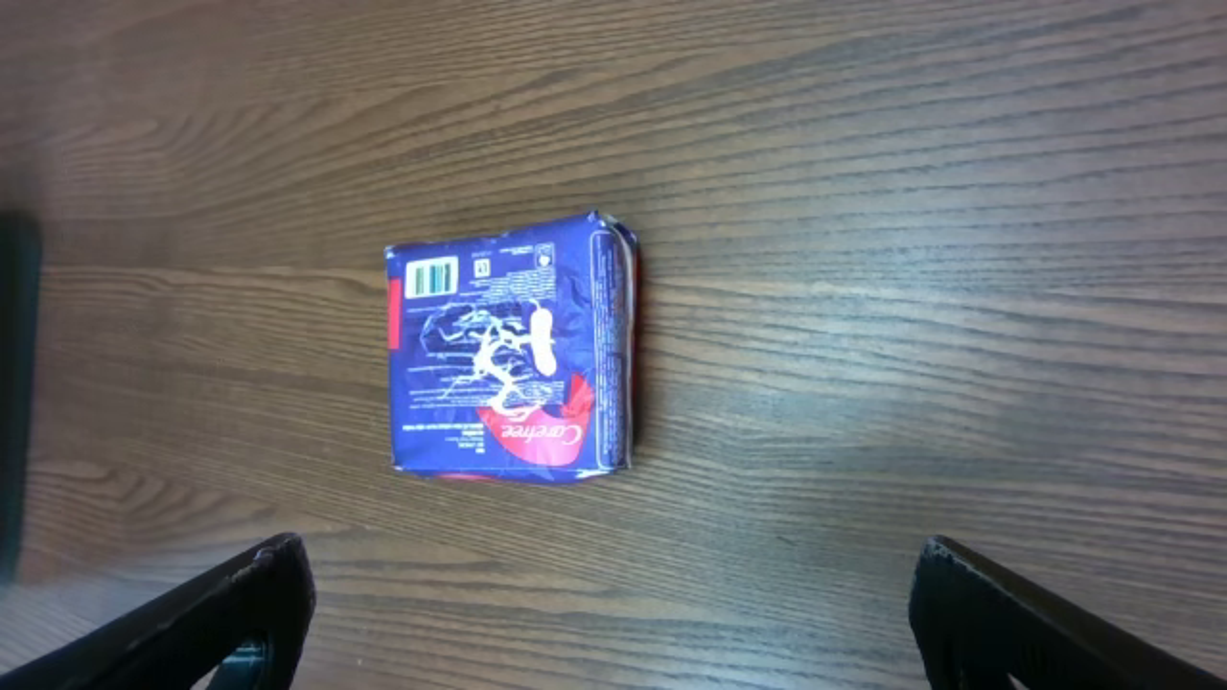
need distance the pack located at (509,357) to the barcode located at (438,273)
61 millimetres.

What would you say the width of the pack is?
129 millimetres.

